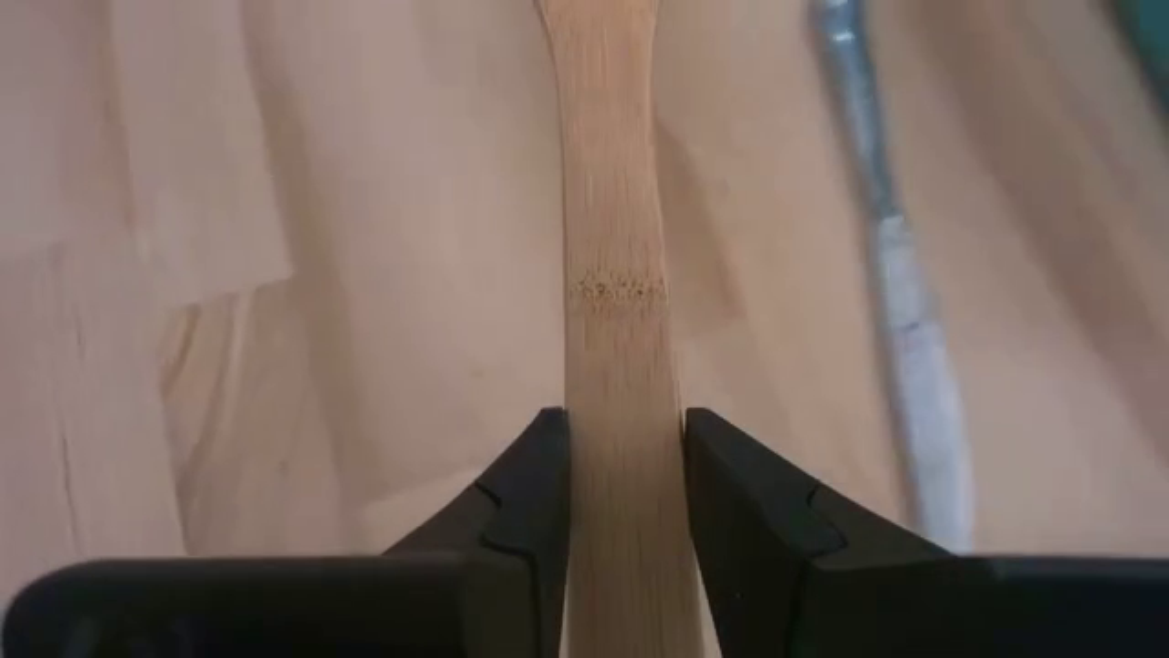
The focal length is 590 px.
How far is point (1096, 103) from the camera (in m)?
0.23
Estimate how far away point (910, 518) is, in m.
0.18
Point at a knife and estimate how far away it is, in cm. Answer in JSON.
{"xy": [897, 275], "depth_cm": 20.4}
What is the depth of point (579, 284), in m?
0.11
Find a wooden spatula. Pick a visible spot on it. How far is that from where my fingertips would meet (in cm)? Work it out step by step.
Where the fingertips would meet: pixel (636, 433), depth: about 10.9 cm
Wooden spatula: pixel (618, 275), depth: about 10.7 cm
Ahead = object depth - fingertip depth = 10.7 - 10.9 = -0.2 cm
Right of the fingertips: about -0.4 cm
Down from the fingertips: about -2.9 cm
Total distance = sqrt(ahead^2 + right^2 + down^2) = sqrt((-0.2)^2 + (-0.4)^2 + (-2.9)^2) = 2.9 cm
